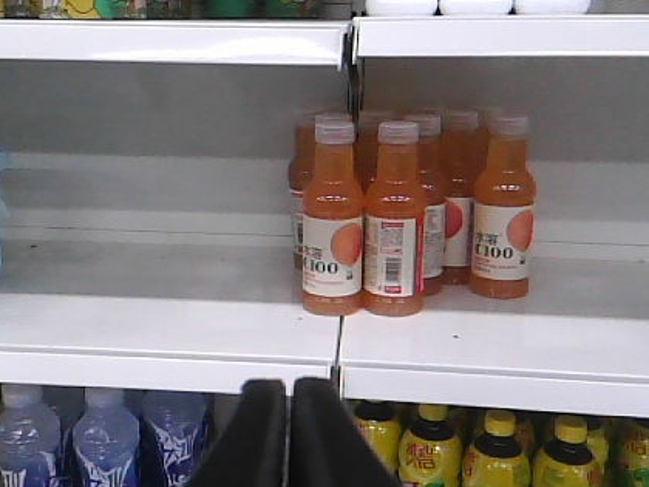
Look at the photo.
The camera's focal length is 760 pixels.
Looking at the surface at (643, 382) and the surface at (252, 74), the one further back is the surface at (252, 74).
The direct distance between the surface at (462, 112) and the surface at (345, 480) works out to 32 inches.
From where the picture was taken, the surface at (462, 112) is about 34 inches away.
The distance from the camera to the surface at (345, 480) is 3 inches.
